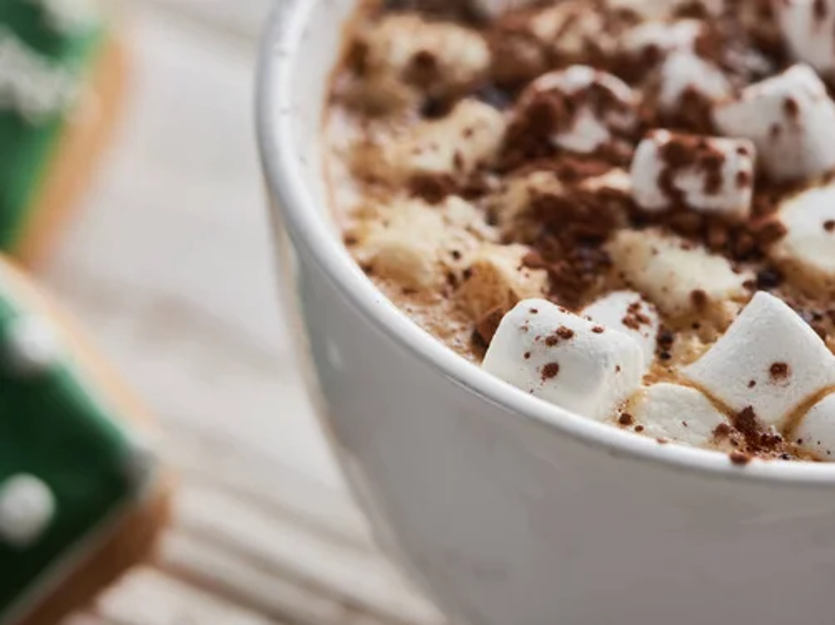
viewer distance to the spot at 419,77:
26.4 centimeters
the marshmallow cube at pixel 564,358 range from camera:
21.6 centimeters
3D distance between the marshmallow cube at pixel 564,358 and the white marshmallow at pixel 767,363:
2.0 centimeters
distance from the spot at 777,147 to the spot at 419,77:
4.5 centimeters
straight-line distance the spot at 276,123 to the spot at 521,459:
5.1 centimeters
